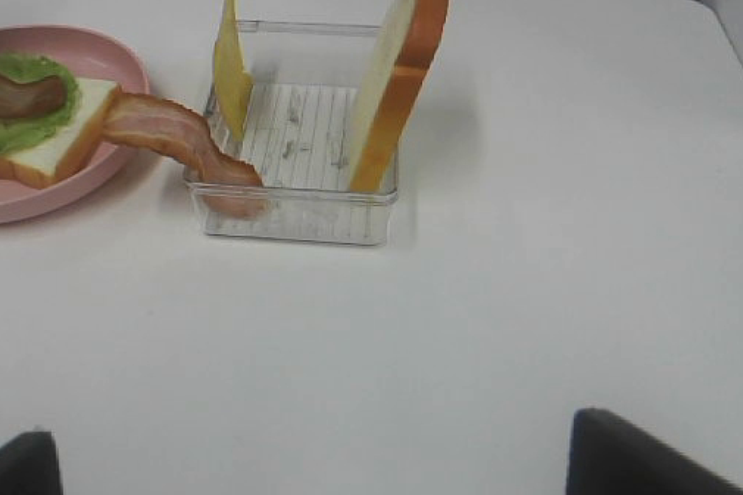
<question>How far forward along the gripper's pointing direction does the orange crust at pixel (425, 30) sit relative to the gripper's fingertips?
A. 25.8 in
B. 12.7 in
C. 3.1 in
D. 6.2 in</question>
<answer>B</answer>
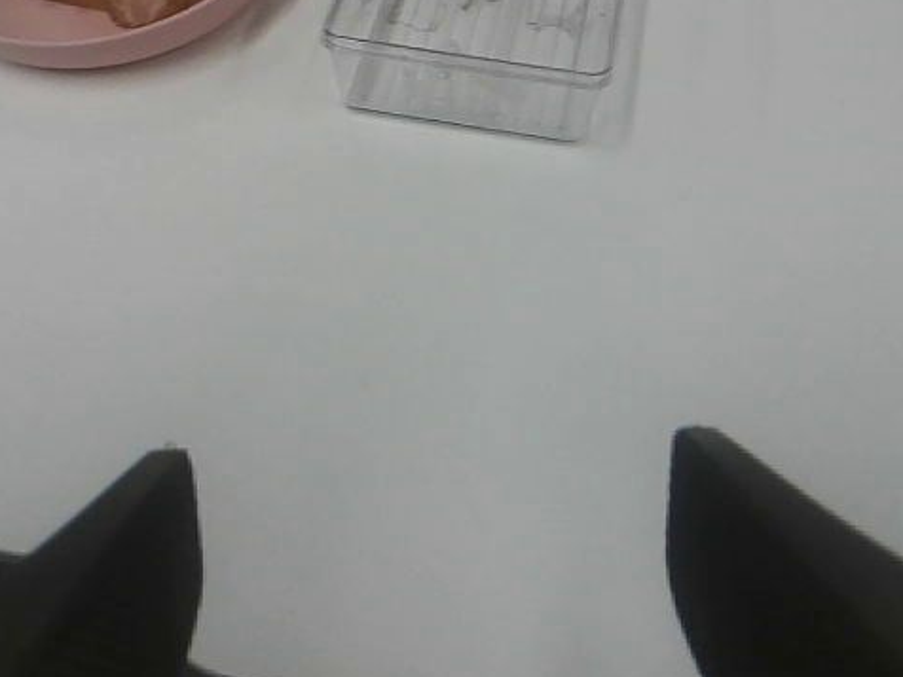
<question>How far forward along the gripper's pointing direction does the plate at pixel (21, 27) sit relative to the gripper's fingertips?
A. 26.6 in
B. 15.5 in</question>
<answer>B</answer>
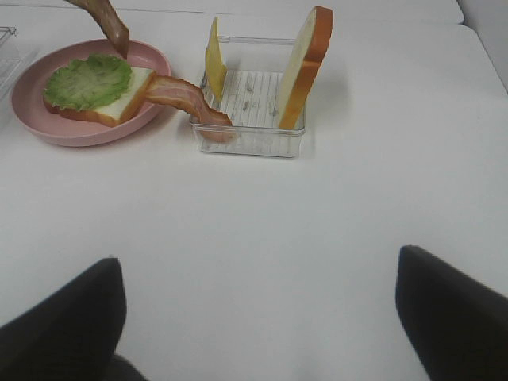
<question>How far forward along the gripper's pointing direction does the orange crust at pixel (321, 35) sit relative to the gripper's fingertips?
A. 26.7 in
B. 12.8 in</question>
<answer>B</answer>
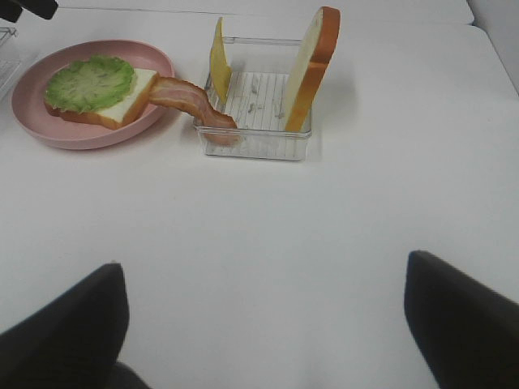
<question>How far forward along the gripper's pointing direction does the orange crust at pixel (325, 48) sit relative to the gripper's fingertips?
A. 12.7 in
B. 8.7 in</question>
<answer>A</answer>
